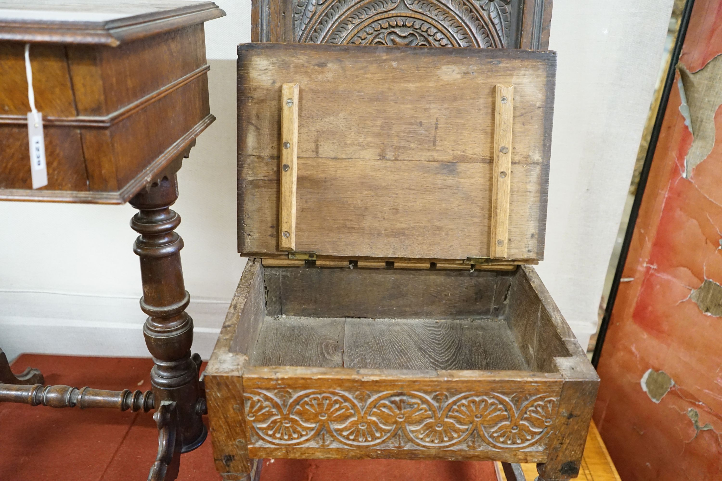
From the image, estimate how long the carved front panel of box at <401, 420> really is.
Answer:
419 millimetres
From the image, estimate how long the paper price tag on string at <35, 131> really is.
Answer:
165 millimetres
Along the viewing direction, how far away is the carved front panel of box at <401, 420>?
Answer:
893 millimetres
